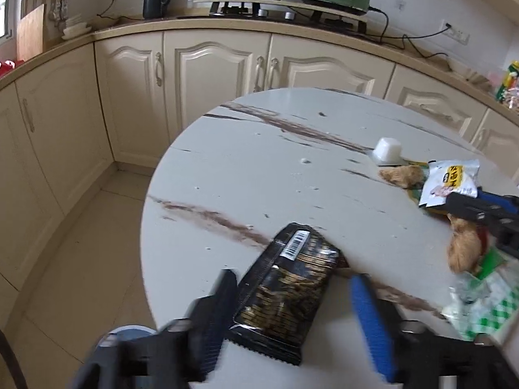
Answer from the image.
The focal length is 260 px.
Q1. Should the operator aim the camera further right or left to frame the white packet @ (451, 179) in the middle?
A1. Right.

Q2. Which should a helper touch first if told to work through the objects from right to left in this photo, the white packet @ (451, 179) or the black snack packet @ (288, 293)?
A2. The white packet.

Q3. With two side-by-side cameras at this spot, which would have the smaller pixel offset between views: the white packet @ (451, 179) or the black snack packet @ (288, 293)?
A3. The white packet.

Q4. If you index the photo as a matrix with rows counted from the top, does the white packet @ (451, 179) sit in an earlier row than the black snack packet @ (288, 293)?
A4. Yes.

